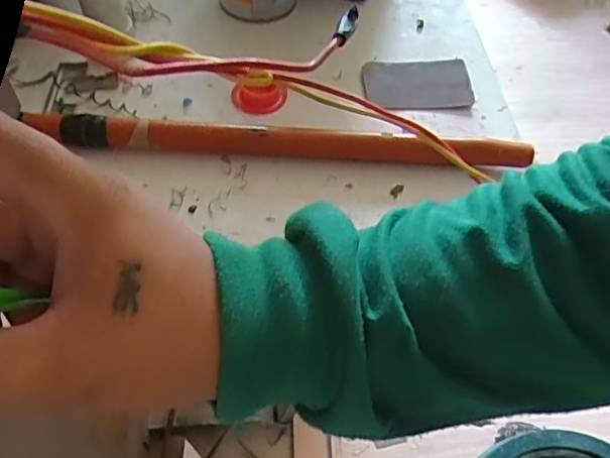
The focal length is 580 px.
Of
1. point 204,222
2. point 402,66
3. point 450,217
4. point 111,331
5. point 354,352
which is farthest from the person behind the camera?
point 402,66

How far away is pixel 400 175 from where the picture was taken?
0.412 metres

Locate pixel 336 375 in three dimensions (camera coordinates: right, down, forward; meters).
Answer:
(0.011, 0.053, 0.207)

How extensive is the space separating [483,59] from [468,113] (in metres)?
0.088

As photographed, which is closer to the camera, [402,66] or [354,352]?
[354,352]

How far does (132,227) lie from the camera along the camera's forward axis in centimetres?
18.6

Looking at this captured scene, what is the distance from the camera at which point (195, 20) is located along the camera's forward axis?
0.531 m

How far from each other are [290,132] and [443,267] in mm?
217

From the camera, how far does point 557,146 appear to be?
1.577m

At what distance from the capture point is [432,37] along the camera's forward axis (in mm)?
511

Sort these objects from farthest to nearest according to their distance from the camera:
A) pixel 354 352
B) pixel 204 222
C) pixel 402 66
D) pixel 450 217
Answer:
pixel 402 66 → pixel 204 222 → pixel 450 217 → pixel 354 352

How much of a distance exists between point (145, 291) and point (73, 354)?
0.091 ft

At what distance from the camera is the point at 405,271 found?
218mm

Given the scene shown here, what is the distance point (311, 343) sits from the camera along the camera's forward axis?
20.2cm

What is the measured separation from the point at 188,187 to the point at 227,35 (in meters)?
0.205

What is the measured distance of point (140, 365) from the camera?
18.0 cm

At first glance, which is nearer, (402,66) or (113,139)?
(113,139)

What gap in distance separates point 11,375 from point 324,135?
11.14 inches

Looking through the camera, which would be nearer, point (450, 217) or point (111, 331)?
point (111, 331)

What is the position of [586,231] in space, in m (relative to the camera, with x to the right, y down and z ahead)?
(0.110, 0.001, 0.225)

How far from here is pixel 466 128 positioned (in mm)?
442

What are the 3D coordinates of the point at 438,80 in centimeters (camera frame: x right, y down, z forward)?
(11.2, -12.5, 48.4)

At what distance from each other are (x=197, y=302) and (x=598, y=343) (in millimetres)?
156
